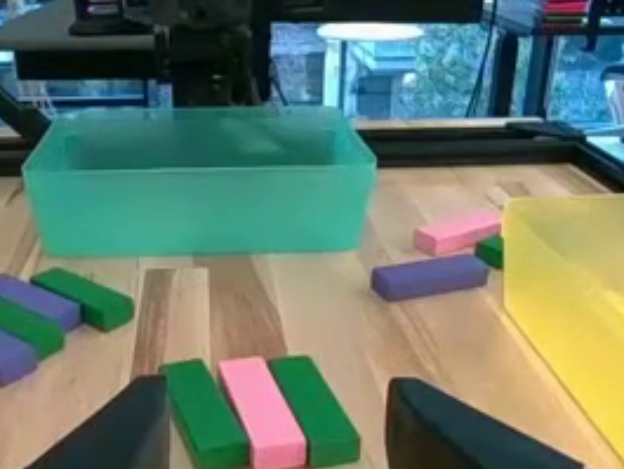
The depth offset of the point at x=135, y=260 relative to the point at x=123, y=420 is 454 millimetres.
The distance from the camera to the point at x=568, y=236 is 491 millimetres.
In this image, the depth of the point at x=36, y=302 is roughly 447 millimetres.
The point at x=603, y=406 is at a depth of 370 millimetres.
From where the picture was taken, the point at x=568, y=392 is about 409 millimetres away.
The range from the camera to the point at x=526, y=385 is 418 millimetres.
